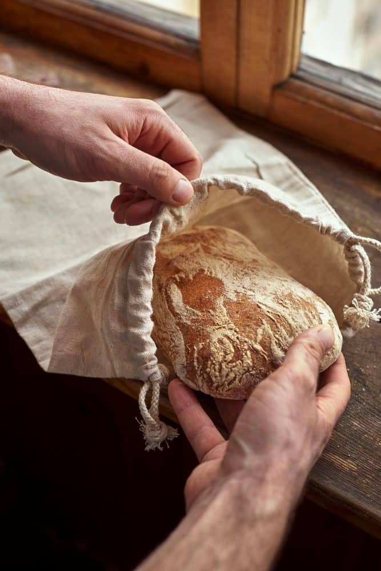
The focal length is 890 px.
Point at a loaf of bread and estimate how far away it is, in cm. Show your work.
Location: (228, 312)
Endpoints: (156, 260), (322, 370)
Apparent size = sqrt((322 - 156)^2 + (370 - 260)^2) = 199 px
Real size ≈ 17.5 cm
Depth = focal length * real size / apparent size = 890 * 17.5 / 199 = 78.3 cm
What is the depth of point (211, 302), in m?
0.780
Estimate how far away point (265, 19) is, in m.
0.981
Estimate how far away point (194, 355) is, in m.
0.761
